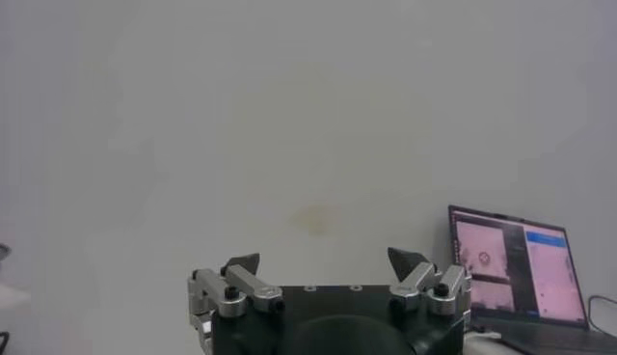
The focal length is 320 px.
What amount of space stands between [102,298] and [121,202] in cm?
19.0

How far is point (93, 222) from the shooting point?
0.623m

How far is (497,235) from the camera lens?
2.555ft

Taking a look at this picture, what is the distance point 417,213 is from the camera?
77.8cm

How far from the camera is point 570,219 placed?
2.916 ft

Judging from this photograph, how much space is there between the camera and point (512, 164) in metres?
0.846

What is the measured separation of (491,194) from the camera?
82.9cm

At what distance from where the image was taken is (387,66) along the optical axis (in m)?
0.769

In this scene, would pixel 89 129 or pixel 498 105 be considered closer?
pixel 89 129

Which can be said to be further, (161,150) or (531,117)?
(531,117)

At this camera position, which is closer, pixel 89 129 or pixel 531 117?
pixel 89 129

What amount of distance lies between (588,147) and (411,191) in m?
0.588

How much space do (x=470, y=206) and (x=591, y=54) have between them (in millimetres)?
612

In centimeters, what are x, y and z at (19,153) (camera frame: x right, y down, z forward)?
(-56.1, -5.6, 60.6)

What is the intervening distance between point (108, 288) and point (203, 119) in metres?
0.389

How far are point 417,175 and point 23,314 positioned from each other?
0.856 meters

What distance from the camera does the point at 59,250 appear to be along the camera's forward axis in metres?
0.603

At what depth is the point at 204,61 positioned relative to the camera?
686mm

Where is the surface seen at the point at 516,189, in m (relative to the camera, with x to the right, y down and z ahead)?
(0.552, 0.017, 0.847)

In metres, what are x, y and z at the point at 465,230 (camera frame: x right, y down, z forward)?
(0.368, 0.112, 0.754)

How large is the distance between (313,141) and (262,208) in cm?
19.0
